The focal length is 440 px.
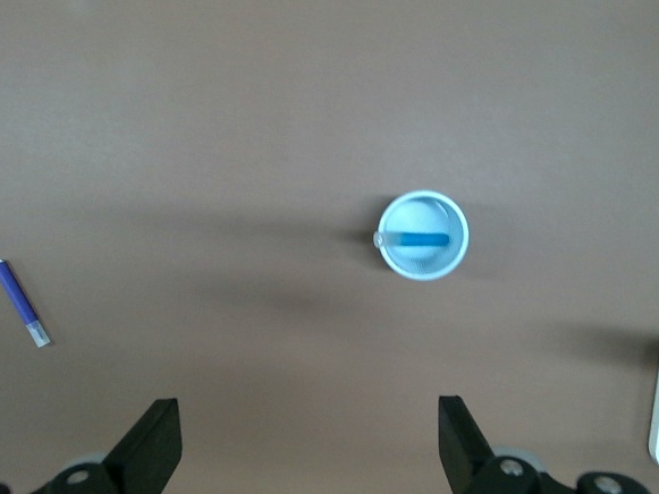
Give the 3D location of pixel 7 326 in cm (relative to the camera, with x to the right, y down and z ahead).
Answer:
(-45.0, 11.2, 61.8)

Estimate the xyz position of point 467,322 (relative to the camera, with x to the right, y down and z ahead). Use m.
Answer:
(0.171, 0.093, 0.539)

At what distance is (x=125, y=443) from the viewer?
120 millimetres

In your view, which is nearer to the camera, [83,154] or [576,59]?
[576,59]

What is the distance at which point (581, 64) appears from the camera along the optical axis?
1.589ft

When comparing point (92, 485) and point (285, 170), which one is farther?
point (285, 170)

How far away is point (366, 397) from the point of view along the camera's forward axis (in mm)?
567

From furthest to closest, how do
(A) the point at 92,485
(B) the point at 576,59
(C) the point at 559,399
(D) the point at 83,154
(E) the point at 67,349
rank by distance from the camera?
(E) the point at 67,349 → (D) the point at 83,154 → (C) the point at 559,399 → (B) the point at 576,59 → (A) the point at 92,485

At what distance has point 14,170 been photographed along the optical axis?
1.922 feet

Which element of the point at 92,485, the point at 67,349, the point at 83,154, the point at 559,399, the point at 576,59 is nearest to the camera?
the point at 92,485

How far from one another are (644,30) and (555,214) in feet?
0.73

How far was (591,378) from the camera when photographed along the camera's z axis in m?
0.53

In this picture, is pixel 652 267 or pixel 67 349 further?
pixel 67 349

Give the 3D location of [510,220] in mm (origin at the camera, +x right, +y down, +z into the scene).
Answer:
(216, -32, 516)

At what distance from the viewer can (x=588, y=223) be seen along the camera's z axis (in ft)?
1.66

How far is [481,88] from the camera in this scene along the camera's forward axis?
0.50 metres

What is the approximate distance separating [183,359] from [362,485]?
29.3 cm

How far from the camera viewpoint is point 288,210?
0.55 metres

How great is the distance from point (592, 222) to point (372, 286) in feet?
0.89

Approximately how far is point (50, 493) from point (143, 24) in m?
0.58

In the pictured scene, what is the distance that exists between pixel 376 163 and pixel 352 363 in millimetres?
253

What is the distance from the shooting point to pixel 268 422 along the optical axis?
0.59 m

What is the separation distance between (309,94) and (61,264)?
1.317ft
